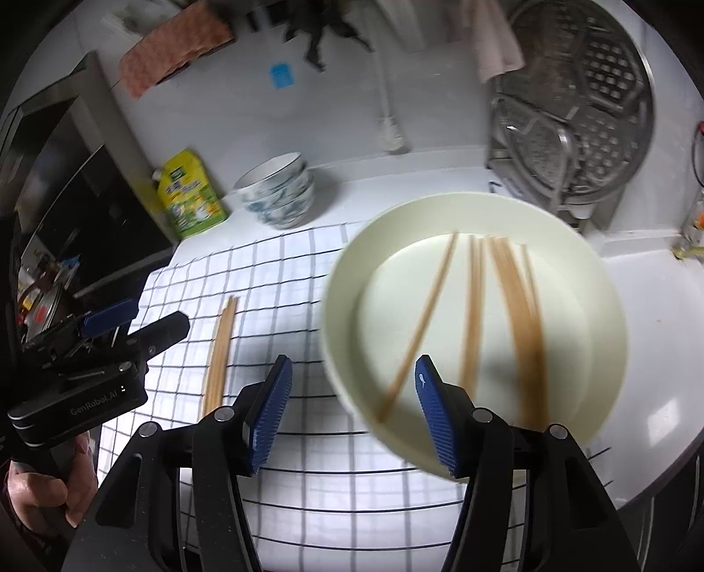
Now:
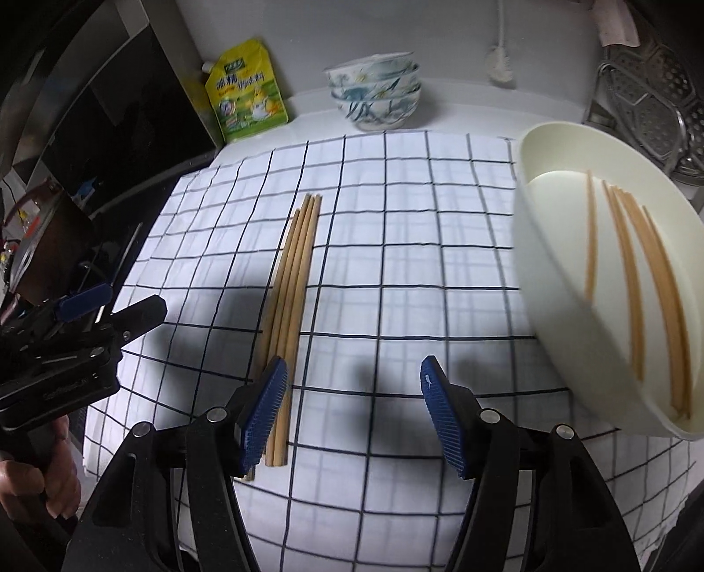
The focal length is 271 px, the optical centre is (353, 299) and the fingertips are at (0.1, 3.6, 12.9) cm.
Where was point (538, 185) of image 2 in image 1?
[388, 265]
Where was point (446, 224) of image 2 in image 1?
[315, 313]
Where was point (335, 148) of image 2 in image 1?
[249, 252]
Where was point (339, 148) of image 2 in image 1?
[251, 253]
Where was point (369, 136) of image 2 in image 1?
[272, 239]
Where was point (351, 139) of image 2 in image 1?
[260, 244]
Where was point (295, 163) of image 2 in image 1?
[224, 267]
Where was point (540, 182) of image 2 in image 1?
[393, 260]
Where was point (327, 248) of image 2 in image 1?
[239, 338]
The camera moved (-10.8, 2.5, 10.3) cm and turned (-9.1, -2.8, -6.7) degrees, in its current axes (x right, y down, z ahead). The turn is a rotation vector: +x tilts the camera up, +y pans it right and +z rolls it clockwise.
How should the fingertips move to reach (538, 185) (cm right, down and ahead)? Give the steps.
Match in image 1: (388, 265)
Lens distortion: too large to triangulate
Depth by eye ≈ 19.0 cm
Right of the camera ≈ 17.0 cm
Down from the camera ≈ -10.5 cm
From the fingertips = (right, down, depth) - fingertips = (17.0, -10.5, 19.0) - (0.1, 3.6, 12.9) = (16.9, -14.1, 6.1) cm
Between the fingers? no
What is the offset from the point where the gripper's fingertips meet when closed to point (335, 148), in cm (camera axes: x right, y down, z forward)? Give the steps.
Match in image 1: (249, 252)
Lens distortion: too large to triangulate
Depth by eye ≈ 27.7 cm
Right of the camera ≈ -2.1 cm
Down from the camera ≈ -17.5 cm
From the fingertips = (right, down, depth) - fingertips = (-2.1, -17.5, 27.7) - (0.1, 3.6, 12.9) = (-2.2, -21.1, 14.8) cm
Between the fingers? no
